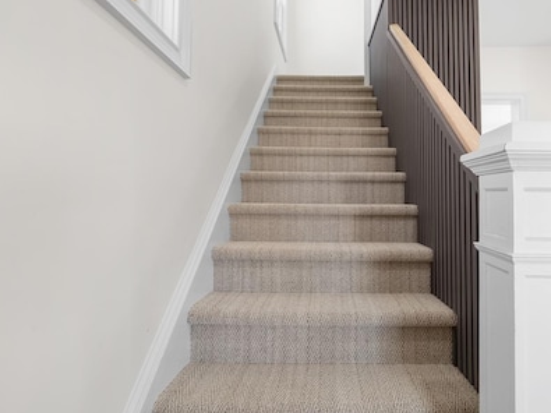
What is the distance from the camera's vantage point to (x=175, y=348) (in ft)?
4.24

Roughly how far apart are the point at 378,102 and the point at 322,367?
7.41ft

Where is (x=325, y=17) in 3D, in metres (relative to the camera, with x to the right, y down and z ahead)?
(0.68, -2.51, 4.94)

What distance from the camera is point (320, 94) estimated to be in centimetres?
348

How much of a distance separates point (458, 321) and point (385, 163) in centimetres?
124

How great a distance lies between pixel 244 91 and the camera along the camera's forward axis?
96.1 inches

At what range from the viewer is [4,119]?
27.0 inches

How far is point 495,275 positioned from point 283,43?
4.16 m

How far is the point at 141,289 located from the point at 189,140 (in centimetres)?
60

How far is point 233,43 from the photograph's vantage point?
7.08ft

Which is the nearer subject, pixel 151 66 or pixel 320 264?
pixel 151 66

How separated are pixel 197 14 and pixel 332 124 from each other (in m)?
1.50

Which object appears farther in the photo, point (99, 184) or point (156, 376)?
point (156, 376)

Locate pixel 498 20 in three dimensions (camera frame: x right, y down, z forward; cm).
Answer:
(197, -165, 308)

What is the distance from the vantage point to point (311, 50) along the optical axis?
16.3 feet

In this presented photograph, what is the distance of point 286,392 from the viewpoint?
3.81 feet

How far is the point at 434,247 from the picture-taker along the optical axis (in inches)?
59.0

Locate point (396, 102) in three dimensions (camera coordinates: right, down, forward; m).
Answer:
(0.75, -0.64, 2.25)

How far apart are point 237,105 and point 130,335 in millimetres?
1488

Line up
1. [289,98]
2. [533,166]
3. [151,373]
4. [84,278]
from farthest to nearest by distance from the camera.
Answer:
[289,98] → [151,373] → [84,278] → [533,166]

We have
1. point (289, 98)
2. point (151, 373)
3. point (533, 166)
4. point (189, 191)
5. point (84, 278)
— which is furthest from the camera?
point (289, 98)

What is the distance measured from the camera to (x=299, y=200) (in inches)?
83.2
